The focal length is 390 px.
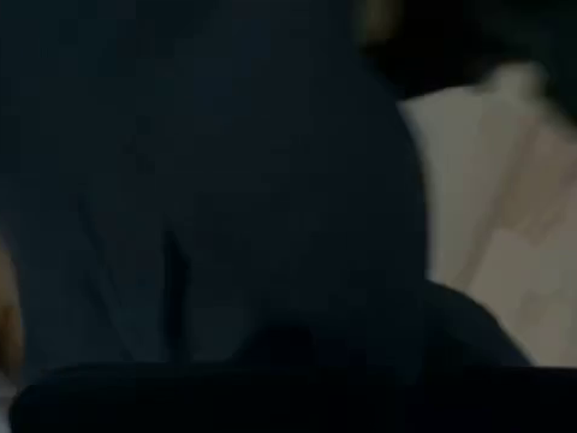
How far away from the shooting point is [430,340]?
0.064 meters

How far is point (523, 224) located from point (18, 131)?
0.310 m

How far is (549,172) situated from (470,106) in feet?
0.255

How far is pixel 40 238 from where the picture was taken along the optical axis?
8.04 inches

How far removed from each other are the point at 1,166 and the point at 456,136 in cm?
25.9

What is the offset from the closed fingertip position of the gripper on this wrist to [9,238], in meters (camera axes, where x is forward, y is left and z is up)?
(0.099, 0.161, 0.009)

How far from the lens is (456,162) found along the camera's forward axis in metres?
0.255

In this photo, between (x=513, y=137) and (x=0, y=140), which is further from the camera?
(x=513, y=137)

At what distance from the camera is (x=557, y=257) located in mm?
274

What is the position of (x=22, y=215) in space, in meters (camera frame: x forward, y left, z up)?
(0.203, 0.134, 0.000)

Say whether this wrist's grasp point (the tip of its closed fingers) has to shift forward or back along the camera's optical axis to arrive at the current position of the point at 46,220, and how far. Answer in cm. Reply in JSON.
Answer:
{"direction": "forward", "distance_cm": 9.3}

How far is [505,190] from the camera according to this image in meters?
0.262

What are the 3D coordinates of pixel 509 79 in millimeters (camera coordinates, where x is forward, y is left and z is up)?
(249, -147, 91)

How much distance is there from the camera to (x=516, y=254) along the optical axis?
0.888 ft

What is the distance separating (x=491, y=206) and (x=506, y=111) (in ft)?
0.212

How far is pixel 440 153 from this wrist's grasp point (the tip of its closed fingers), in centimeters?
17.9

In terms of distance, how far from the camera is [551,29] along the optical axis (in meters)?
0.094

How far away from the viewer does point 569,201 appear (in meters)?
0.268

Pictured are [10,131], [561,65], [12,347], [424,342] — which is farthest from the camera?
[12,347]

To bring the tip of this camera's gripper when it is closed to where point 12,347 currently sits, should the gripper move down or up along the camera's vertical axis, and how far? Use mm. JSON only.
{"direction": "down", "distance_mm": 56}

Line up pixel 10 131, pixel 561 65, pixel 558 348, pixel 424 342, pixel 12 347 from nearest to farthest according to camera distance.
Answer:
pixel 424 342
pixel 561 65
pixel 10 131
pixel 12 347
pixel 558 348

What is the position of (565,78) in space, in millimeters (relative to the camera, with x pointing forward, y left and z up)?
(93, -70, 35)

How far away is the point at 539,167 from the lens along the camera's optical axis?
261 mm

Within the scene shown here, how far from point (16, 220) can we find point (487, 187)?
28.2 cm

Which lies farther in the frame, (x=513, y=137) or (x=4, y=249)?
(x=513, y=137)

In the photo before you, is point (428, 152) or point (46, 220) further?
point (428, 152)
